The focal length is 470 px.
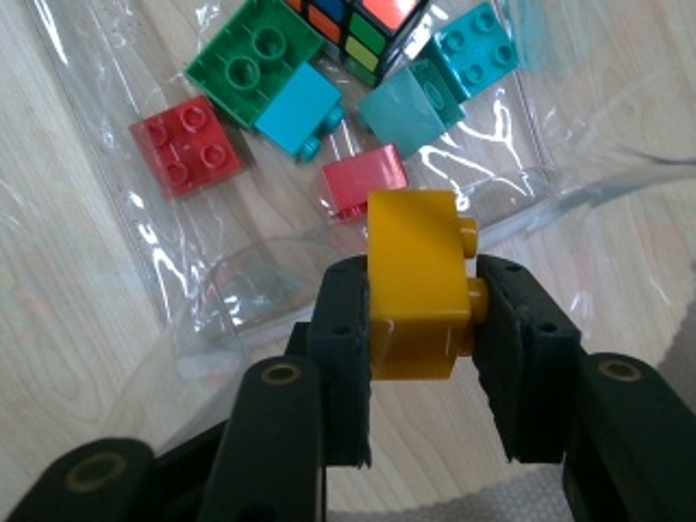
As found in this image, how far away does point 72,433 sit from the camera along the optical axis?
216 millimetres

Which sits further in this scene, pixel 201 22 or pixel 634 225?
pixel 634 225

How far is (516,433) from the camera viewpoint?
75 mm

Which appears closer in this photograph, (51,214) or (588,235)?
(51,214)

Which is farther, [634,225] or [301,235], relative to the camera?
[634,225]

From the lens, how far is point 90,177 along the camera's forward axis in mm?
207

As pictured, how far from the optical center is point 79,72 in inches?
7.99

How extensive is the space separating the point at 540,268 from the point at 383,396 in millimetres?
104

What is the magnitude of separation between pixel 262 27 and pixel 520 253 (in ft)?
0.52

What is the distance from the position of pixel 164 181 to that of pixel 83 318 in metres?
0.07

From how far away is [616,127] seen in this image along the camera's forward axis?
0.782 ft

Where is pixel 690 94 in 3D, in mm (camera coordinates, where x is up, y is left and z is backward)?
(91, -187, -243)

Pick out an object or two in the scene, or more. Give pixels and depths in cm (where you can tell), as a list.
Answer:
- red brick (188, 144): 19.2 cm
- green brick (255, 57): 19.4 cm
- clear plastic bag (98, 109)
- yellow brick (418, 286): 9.5 cm
- puzzle cube (359, 27): 16.9 cm

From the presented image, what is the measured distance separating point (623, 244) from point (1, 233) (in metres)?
0.29

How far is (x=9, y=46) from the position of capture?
0.653 feet

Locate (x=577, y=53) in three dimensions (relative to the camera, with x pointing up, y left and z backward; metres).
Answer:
(0.106, -0.117, -0.232)

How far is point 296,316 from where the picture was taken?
0.22 metres

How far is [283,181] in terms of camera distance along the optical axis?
218mm
